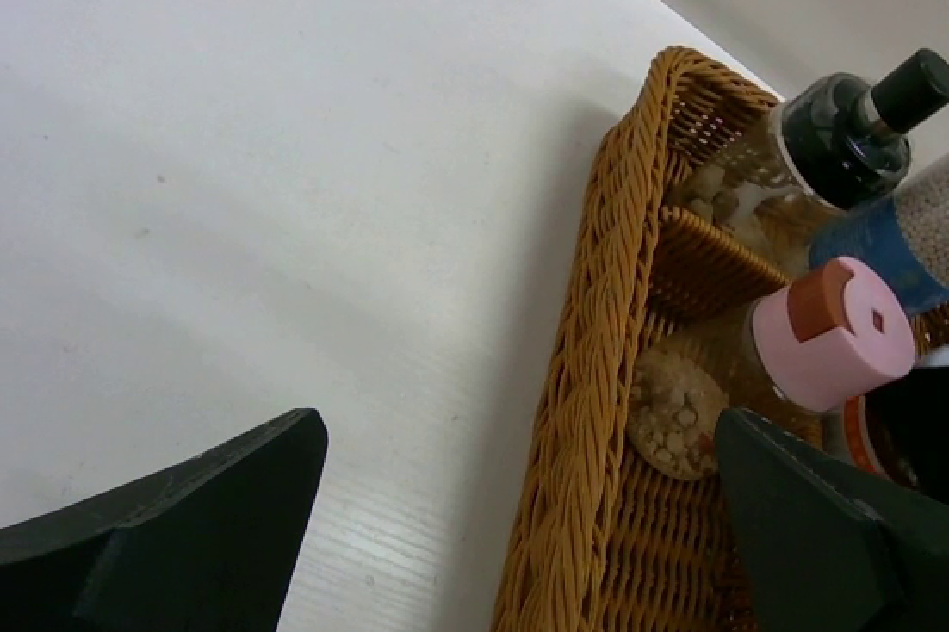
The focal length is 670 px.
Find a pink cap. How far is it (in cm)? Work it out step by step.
Pixel: (832, 333)
Opposite edges: (800, 279), (864, 391)
Size in the image = √((864 - 800)² + (391 - 279)²) = 129 px
Real size ≈ 4.3 cm
Depth = focal length × real size / size in the image = 670 × 4.3 / 129 = 22.3 cm
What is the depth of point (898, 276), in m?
0.307
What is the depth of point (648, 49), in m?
0.445
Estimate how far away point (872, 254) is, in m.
0.311
